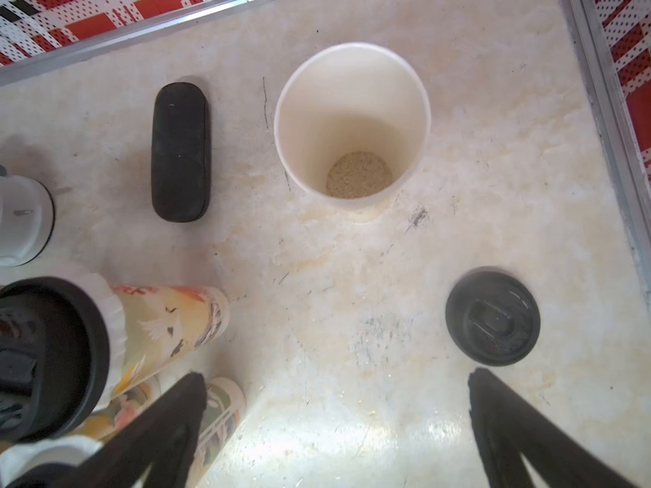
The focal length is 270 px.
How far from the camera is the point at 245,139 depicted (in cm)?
35.2

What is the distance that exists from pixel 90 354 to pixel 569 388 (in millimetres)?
404

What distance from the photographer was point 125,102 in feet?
1.27

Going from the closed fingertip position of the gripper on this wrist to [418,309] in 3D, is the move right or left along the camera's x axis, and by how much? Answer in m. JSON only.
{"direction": "right", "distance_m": 0.100}

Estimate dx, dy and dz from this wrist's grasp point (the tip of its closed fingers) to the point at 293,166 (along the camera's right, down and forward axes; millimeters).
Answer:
(-22, -93, 70)

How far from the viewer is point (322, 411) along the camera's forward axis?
309 millimetres

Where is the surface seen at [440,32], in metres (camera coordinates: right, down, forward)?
(0.139, -0.238, 0.322)

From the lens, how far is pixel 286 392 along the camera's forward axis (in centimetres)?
31.7

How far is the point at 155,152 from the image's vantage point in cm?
33.3

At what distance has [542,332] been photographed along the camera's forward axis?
278mm

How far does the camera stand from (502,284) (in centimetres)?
27.2

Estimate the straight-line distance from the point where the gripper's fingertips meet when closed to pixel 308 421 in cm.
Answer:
25.5

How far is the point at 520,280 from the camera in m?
0.29

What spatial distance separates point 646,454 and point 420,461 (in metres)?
0.21

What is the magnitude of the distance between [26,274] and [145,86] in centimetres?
29.2

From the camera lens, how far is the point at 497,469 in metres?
0.08

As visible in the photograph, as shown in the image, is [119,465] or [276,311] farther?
[276,311]

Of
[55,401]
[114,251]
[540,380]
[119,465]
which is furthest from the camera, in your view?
[114,251]

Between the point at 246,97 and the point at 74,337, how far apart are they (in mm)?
304

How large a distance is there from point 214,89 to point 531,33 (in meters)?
0.39

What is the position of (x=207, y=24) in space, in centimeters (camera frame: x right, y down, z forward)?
(-16.2, -28.3, 37.7)

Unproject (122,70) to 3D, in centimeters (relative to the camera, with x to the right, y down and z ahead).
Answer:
(-28.7, -23.0, 39.3)

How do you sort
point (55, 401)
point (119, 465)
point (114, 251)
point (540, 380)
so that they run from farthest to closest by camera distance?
point (114, 251) → point (540, 380) → point (55, 401) → point (119, 465)

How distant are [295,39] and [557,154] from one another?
338mm

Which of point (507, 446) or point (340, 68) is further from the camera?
point (340, 68)

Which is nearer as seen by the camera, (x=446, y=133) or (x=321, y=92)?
(x=321, y=92)

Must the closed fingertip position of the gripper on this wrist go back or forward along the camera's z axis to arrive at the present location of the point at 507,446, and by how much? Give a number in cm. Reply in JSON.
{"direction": "back", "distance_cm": 1.8}
